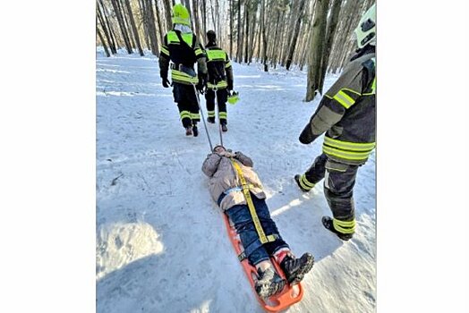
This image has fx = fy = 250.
| the person walking away at (345, 131) len (meters) | 1.75 |
| larger camera distance the person lying on stretcher or the winter boot at (268, 283) | person lying on stretcher |
| the person walking away at (345, 131) width, estimated (meters) | 0.52 |
| larger object (the white helmet vs the dark uniform jacket at (347, 114)) | dark uniform jacket |
| further back: the person walking away at (345, 131) or the pull rope at (203, 117) | pull rope |
